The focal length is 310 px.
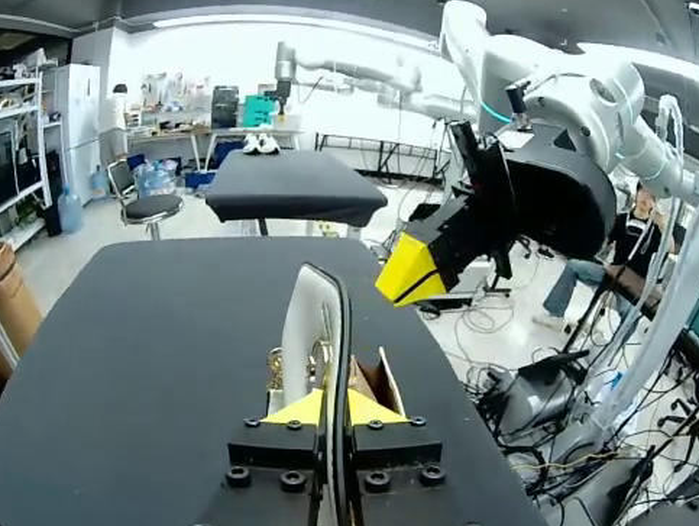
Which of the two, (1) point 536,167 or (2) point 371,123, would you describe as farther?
(2) point 371,123

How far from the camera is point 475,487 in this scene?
0.245 m

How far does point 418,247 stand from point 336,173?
4.503 feet

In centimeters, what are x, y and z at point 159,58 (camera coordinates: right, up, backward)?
(-297.8, 338.4, -341.3)

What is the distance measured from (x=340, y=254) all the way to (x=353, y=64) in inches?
31.27

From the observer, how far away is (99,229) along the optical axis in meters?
2.385

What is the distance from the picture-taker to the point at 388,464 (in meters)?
0.070

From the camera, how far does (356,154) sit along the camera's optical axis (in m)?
4.648

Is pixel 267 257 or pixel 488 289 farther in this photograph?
pixel 488 289

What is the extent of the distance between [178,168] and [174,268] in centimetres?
428.1

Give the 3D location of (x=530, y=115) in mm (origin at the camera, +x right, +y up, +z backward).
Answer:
(152, 126, -203)

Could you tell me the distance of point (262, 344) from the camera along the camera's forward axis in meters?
0.409

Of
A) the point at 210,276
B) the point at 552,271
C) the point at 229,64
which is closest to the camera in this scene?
the point at 210,276

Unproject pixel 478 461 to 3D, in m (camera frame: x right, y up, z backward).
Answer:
(0.152, -0.225, -0.276)

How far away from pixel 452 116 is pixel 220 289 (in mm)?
1575

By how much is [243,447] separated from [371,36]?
5.336m

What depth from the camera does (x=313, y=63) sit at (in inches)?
39.55

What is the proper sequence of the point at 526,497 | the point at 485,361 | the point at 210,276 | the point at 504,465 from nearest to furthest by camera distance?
the point at 526,497, the point at 504,465, the point at 210,276, the point at 485,361

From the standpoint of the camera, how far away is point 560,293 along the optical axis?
5.949ft

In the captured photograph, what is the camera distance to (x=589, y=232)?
141 millimetres

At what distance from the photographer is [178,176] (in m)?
3.865

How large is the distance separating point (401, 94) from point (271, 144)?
0.936 metres

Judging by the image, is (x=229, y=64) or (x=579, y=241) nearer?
(x=579, y=241)
